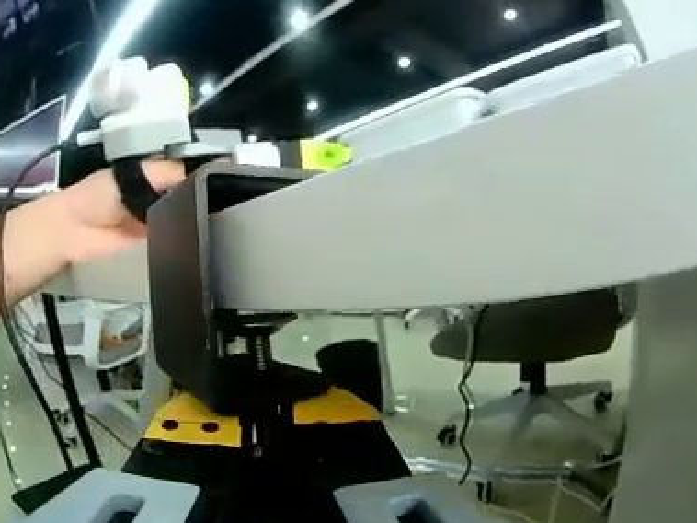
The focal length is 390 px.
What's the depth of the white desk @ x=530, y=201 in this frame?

5cm

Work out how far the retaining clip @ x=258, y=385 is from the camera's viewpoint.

9cm

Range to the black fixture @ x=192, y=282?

9cm

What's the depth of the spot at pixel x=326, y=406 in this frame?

9cm

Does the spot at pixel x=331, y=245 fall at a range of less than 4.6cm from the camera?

No

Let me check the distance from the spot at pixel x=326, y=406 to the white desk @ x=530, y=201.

7cm

